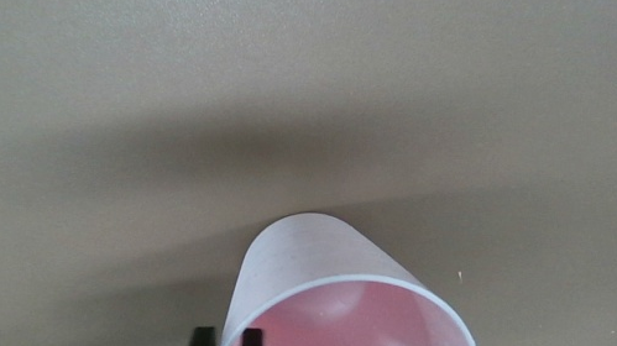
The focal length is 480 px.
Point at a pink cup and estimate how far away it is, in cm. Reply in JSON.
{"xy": [351, 325], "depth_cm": 21.1}
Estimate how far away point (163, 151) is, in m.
0.196
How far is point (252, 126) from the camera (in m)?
0.196
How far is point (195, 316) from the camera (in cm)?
21.5
